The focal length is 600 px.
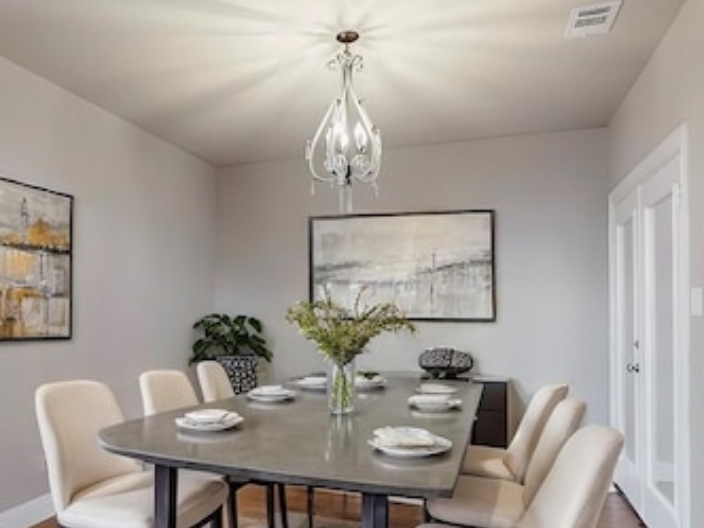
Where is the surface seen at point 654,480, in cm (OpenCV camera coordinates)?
(167, 123, 356)

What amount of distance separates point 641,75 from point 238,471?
10.9ft

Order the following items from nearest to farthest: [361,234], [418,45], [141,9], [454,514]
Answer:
1. [454,514]
2. [141,9]
3. [418,45]
4. [361,234]

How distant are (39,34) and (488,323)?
12.1 ft

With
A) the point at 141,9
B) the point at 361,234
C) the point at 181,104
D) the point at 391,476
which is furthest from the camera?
the point at 361,234

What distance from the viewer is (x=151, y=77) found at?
136 inches

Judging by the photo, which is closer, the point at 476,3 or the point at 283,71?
the point at 476,3

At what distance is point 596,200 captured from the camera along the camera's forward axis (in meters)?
4.86

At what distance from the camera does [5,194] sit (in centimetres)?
307

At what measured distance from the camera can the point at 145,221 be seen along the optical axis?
174 inches

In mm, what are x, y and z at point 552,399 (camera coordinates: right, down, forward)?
(837, 589, 2673)

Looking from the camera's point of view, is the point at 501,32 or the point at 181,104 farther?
the point at 181,104

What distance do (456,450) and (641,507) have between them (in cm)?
247

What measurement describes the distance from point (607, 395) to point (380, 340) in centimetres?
173

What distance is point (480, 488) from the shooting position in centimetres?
234

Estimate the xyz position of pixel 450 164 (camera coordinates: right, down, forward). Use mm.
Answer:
(765, -793, 5128)

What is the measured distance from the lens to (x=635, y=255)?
13.1ft

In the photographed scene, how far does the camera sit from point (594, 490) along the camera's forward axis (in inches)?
60.2

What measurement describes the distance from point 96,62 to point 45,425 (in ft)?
6.78

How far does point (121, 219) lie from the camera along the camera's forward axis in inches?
163

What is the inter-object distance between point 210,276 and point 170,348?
3.14 ft

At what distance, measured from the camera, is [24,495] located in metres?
3.13

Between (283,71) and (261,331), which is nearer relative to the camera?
(283,71)
